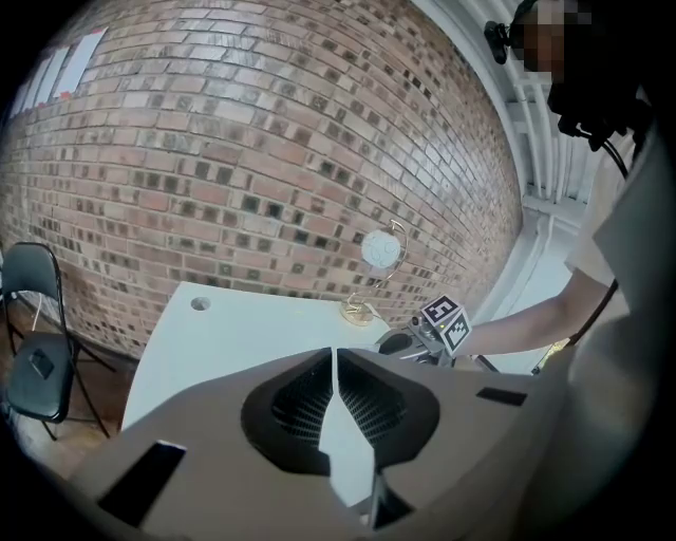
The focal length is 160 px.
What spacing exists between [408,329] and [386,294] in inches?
23.49

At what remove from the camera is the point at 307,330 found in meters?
0.485

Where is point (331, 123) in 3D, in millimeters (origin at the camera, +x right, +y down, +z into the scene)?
(-5, -450, 397)

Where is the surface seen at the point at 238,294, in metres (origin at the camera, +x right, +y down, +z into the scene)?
(-0.319, 0.093, 0.487)

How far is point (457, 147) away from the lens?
0.588m

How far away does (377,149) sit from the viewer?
1.591 feet

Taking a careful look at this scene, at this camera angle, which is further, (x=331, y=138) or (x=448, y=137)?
(x=448, y=137)

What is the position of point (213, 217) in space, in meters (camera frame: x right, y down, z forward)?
(-0.364, -0.152, 0.410)

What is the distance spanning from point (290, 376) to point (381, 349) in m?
0.243

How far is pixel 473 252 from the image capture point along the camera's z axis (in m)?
1.104

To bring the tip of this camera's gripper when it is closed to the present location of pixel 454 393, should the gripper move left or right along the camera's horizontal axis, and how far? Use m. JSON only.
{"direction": "right", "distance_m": 0.037}

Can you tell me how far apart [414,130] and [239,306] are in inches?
36.28

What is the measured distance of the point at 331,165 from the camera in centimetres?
46.5

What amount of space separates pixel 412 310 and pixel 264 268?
103.7 centimetres

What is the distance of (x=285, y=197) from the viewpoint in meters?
0.465

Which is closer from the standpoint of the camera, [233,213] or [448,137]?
[233,213]

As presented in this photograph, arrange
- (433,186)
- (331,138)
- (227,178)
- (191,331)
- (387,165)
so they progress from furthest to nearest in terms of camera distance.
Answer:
(433,186), (387,165), (331,138), (227,178), (191,331)

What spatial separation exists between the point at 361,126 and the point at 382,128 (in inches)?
3.51

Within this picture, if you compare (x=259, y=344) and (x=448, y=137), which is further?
(x=448, y=137)

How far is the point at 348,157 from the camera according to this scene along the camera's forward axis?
18.48 inches

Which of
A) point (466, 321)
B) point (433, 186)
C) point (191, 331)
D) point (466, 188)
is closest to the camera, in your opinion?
point (466, 321)

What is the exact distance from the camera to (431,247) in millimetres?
837

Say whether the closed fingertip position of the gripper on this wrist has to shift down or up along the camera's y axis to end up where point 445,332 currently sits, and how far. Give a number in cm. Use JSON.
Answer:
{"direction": "down", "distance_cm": 5.1}

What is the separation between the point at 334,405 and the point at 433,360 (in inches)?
9.18

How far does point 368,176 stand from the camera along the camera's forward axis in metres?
0.525

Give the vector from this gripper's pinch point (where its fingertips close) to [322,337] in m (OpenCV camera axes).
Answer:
(-0.041, 0.172, 0.371)

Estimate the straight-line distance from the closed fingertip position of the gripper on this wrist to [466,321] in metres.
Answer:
0.252
